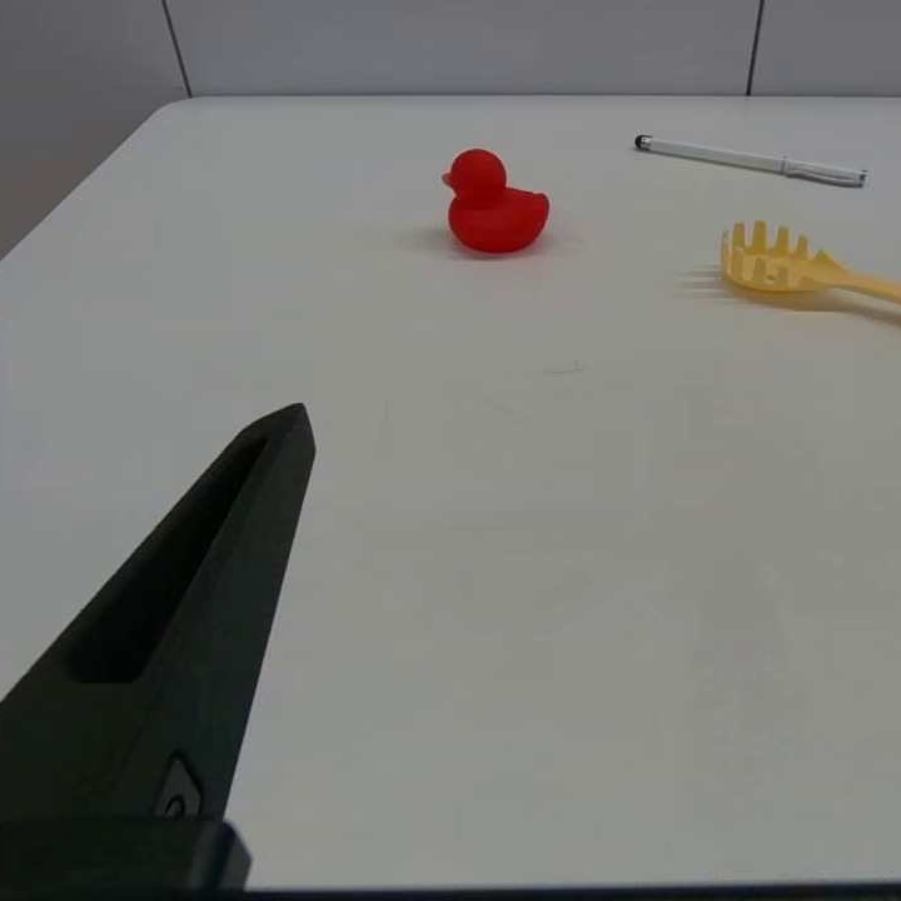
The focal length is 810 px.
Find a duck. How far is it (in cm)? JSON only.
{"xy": [497, 207], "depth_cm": 39.1}
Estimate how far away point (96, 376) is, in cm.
32.3
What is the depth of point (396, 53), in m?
0.562
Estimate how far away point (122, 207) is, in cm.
44.2
